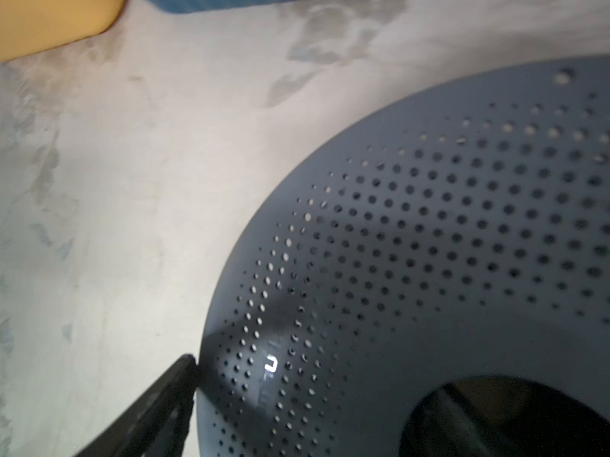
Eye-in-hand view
Which is closer: point 112,278, point 192,332?
Point 192,332.
Find the distance between point 371,182 and the camera. Measure in millimetres.
70 mm.
Tell me: point 256,379 or point 217,264, which is nearer the camera?
Point 256,379.
